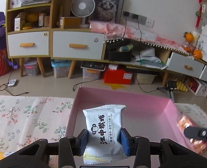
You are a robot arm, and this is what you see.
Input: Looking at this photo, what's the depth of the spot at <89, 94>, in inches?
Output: 12.1
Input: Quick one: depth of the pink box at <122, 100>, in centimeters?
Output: 31.9
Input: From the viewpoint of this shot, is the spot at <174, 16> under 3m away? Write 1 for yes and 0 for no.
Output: 1
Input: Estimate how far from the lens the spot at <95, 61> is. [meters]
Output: 0.953
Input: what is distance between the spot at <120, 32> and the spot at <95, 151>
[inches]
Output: 34.3
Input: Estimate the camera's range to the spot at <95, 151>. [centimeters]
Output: 12.5
